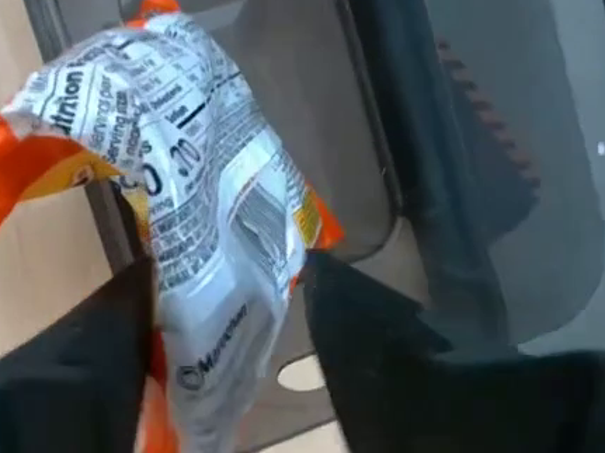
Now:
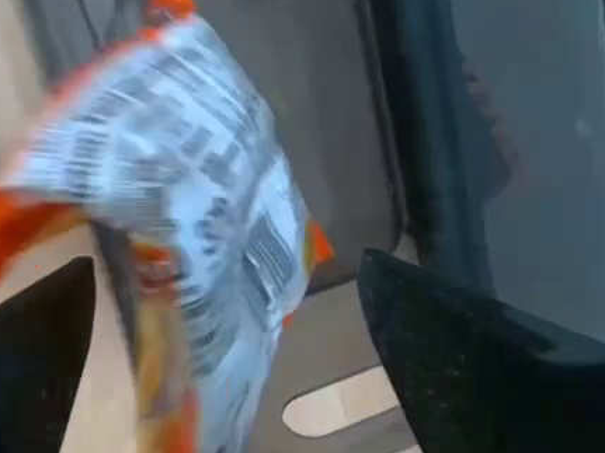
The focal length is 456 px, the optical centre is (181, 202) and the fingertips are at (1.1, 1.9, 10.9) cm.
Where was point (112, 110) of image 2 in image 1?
[92, 56]
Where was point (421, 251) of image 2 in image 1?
[418, 231]
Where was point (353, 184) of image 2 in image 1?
[347, 169]
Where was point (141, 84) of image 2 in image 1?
[124, 43]
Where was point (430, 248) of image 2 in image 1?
[426, 227]
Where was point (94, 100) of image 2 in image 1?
[79, 54]
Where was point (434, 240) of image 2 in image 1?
[429, 218]
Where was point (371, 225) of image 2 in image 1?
[369, 207]
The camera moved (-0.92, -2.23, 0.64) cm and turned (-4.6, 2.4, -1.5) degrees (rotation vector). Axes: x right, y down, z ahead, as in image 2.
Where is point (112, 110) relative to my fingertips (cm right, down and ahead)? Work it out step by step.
In image 1: (92, 56)
Lens distortion: small
With the camera's turn undone = (92, 56) rotated by (4.6, -2.4, 1.5) degrees = (73, 10)
Disparity in y = 10 - 110 = -100 px
Pixels from centre = 10 - 202 = -192 px
Depth = (focal length × move down - pixels from centre × move ahead) / disparity = (456 × (-2.23) - (-192) × 0.64) / (-100) = (-1016.88 - (-122.88)) / (-100) = -894 / (-100) = 8.9 cm
Right of the camera = (x - centre x) × depth / focal length = (112 - 181) × 8.9 / 456 = -1.3 cm
Down from the camera = (y - centre y) × depth / focal length = (110 - 202) × 8.9 / 456 = -1.8 cm
From the fingertips = (right, down, depth) - fingertips = (-1.3, -1.8, 8.9) - (1.1, 1.9, 10.9) = (-2.4, -3.7, -2.0) cm
Between the fingers? no
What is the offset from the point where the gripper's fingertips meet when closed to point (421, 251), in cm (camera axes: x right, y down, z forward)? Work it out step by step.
In image 1: (418, 231)
Lens distortion: small
With the camera's turn undone = (418, 231) rotated by (4.6, -2.4, 1.5) degrees = (393, 200)
Disparity in y = 200 - 251 = -51 px
Pixels from centre = 200 - 202 = -2 px
Depth = (focal length × move down - pixels from centre × move ahead) / disparity = (456 × (-2.23) - (-2) × 0.64) / (-51) = (-1016.88 - (-1.28)) / (-51) = -1015.6 / (-51) = 19.9 cm
Right of the camera = (x - centre x) × depth / focal length = (421 - 181) × 19.9 / 456 = 10.5 cm
Down from the camera = (y - centre y) × depth / focal length = (251 - 202) × 19.9 / 456 = 2.1 cm
From the fingertips = (right, down, depth) - fingertips = (10.5, 2.1, 19.9) - (1.1, 1.9, 10.9) = (9.4, 0.2, 9.0) cm
Between the fingers? no
